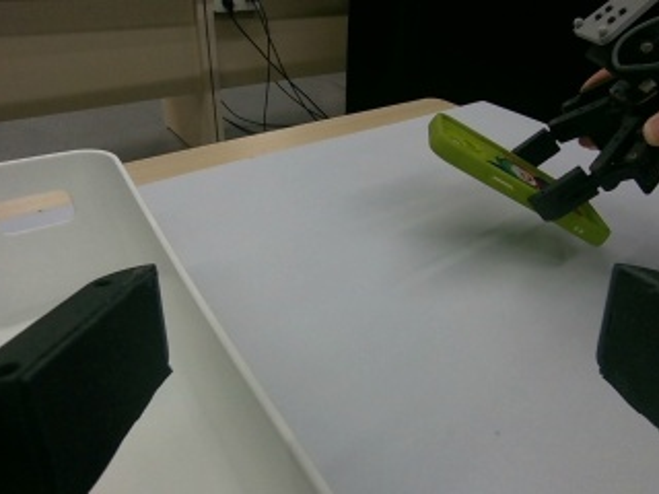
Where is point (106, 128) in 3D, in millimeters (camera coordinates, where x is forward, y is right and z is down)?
(2198, -1081, -575)

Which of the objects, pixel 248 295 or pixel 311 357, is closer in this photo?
pixel 311 357

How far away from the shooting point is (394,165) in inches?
19.38

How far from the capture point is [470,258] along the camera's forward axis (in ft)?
1.188

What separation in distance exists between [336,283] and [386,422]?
116 millimetres

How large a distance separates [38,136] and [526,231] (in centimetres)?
233.7

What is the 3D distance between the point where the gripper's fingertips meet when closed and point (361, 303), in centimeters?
20.2

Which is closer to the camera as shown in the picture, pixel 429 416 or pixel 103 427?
pixel 103 427

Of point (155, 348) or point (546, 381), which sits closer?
point (155, 348)

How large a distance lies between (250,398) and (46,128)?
8.189 feet

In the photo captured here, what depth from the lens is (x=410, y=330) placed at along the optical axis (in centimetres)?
29.4

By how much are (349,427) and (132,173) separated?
0.377 metres

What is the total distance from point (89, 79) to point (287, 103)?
1.101 m

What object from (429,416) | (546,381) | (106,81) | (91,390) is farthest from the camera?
(106,81)

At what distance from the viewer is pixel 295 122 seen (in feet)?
7.278

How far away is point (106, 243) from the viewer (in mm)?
293

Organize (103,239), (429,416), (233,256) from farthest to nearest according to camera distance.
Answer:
(233,256) > (103,239) > (429,416)

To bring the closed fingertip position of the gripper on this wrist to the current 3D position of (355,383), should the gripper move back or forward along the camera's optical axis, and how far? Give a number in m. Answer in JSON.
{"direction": "forward", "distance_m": 0.144}

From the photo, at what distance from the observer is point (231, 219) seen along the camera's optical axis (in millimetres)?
390

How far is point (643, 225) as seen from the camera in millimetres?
414

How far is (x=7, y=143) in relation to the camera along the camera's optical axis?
80.14 inches

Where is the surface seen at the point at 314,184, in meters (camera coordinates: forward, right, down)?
(0.448, -0.015, -0.063)

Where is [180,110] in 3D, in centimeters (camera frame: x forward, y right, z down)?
(196.5, -64.7, -59.7)

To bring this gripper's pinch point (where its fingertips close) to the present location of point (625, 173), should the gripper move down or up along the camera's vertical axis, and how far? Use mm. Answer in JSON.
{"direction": "up", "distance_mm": 53}

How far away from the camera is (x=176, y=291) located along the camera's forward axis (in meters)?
0.200

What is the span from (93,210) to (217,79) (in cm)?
153.6

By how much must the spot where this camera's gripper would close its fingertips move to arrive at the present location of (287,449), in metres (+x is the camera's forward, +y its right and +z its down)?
(0.014, -0.025, 0.050)
